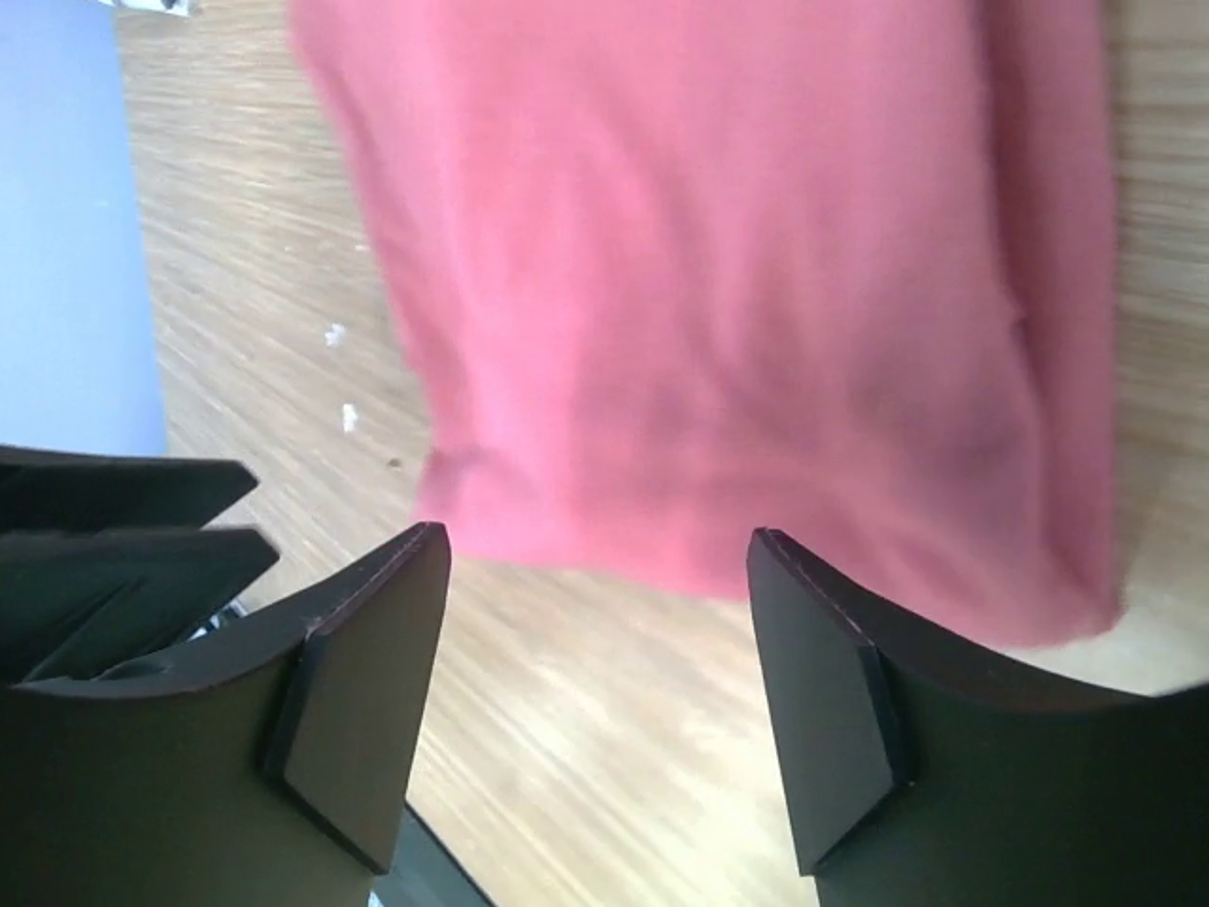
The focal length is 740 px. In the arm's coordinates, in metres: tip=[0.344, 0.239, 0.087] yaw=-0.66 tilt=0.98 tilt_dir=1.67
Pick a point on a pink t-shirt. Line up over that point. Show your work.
Pink t-shirt: pixel (737, 265)
Going straight down, the gripper lands at: (744, 493)
Error right in the picture ≈ -0.005 m
Error up in the picture ≈ 0.055 m
Picture right, in the arm's axes = (cos(yaw), sin(yaw)) = (cos(-0.66), sin(-0.66)) = (0.790, -0.613)
Picture up, in the arm's axes = (-sin(yaw), cos(yaw)) = (0.613, 0.790)
Move = error right · picture right + error up · picture up = -0.005 · (0.790, -0.613) + 0.055 · (0.613, 0.790) = (0.030, 0.047) m
New position = tip + move = (0.344, 0.239) + (0.030, 0.047) = (0.374, 0.286) m
Distance to move = √(0.030² + 0.047²) = 0.056 m
Lined up before the move (within 0.02 m)? 0.056 ≥ 0.02, so no
